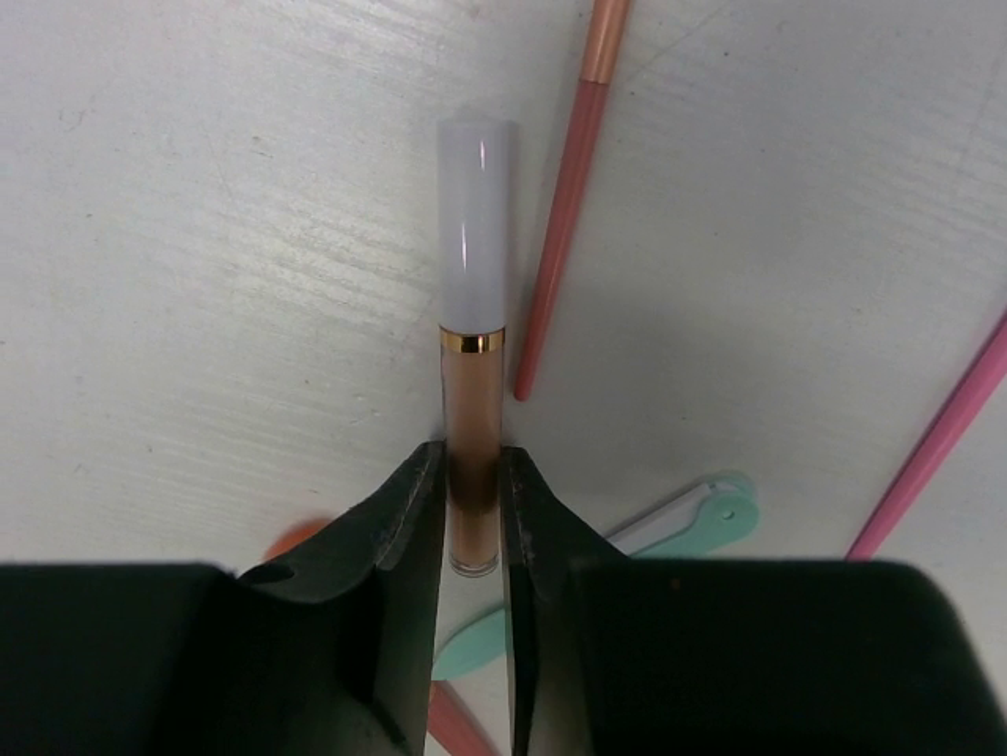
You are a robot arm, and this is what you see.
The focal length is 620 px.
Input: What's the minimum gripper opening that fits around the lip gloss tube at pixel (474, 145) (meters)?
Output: 0.013 m, roughly.
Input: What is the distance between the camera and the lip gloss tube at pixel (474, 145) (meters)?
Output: Approximately 0.113 m.
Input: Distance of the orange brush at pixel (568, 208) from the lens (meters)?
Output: That's 0.120 m.
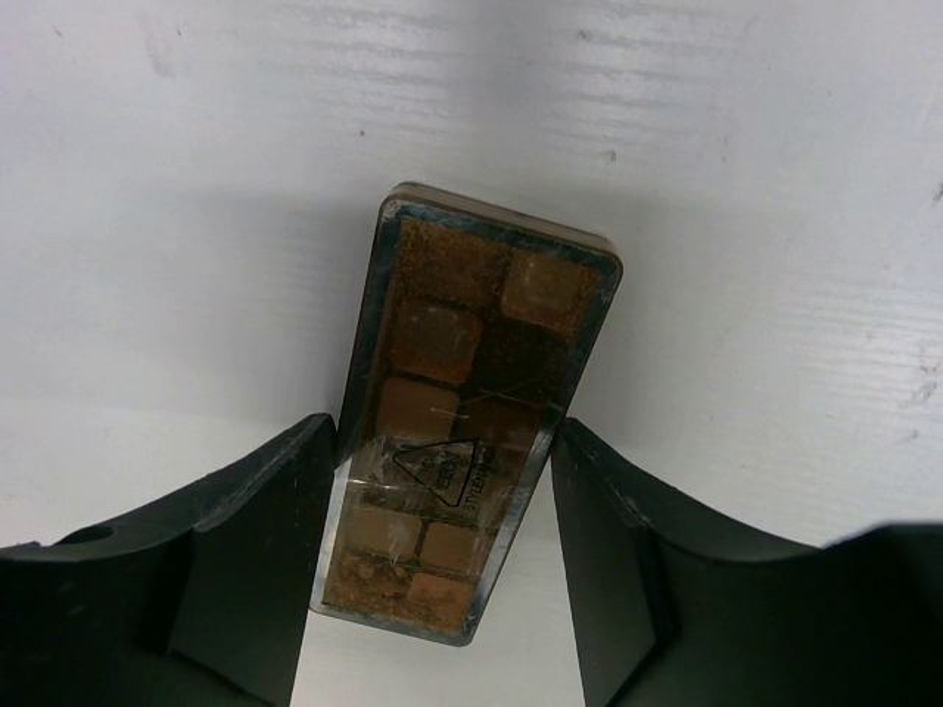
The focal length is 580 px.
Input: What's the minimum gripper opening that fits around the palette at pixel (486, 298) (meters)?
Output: 0.049 m, roughly.
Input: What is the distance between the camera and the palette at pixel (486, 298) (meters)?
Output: Approximately 0.121 m.
